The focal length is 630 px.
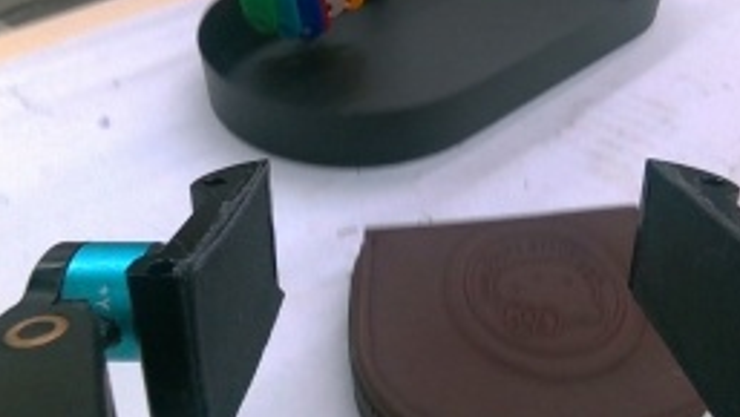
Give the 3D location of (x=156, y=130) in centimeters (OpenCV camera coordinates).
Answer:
(-9.9, -3.6, 29.5)

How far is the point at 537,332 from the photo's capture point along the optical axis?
0.18m

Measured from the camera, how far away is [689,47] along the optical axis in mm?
341

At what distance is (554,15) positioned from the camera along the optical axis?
0.37 meters

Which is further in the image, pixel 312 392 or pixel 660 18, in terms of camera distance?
pixel 660 18

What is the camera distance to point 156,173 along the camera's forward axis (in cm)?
27.4

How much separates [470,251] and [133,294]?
139 mm

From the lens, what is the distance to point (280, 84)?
0.32 m

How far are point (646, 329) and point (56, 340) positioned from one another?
0.16m

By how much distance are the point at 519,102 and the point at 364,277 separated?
144 millimetres

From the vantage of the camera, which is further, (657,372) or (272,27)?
(272,27)

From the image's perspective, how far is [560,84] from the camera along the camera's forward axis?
1.031 ft

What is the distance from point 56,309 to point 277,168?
0.660ft

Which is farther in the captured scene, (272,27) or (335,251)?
(272,27)

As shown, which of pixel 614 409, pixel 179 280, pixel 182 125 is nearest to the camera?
pixel 179 280

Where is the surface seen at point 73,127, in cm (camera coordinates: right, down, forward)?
(-13.9, -3.8, 30.0)

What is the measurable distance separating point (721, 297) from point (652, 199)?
1.04 inches

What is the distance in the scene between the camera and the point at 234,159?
0.28 metres

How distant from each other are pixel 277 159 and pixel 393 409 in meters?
0.14

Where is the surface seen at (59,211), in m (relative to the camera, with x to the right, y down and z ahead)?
(-0.125, 0.001, 0.258)

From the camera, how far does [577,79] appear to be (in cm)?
31.9

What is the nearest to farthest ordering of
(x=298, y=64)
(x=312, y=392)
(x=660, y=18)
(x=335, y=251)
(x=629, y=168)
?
(x=312, y=392) < (x=335, y=251) < (x=629, y=168) < (x=298, y=64) < (x=660, y=18)

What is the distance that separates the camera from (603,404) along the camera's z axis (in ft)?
0.53
